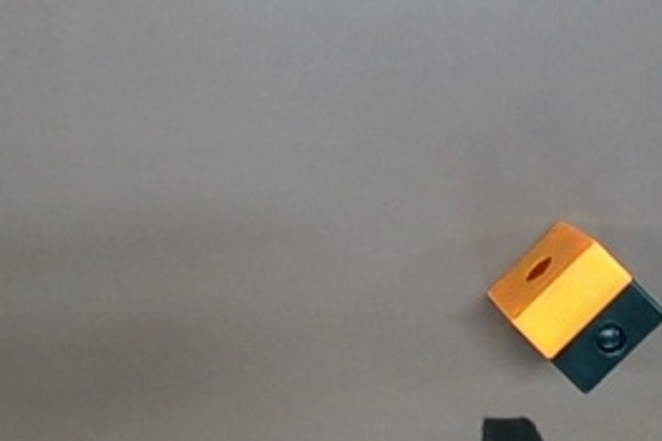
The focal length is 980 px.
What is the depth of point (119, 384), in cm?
67.0
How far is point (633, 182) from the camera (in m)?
0.660
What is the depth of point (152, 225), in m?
0.666
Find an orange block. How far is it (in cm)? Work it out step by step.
Location: (565, 283)
Endpoints: (517, 329), (601, 245)
Size in pixels = sqrt((601 - 517)^2 + (329 - 245)^2) = 119 px
True size ≈ 7.2 cm
Depth = focal length * true size / size in pixels = 980 * 7.2 / 119 = 59.3 cm
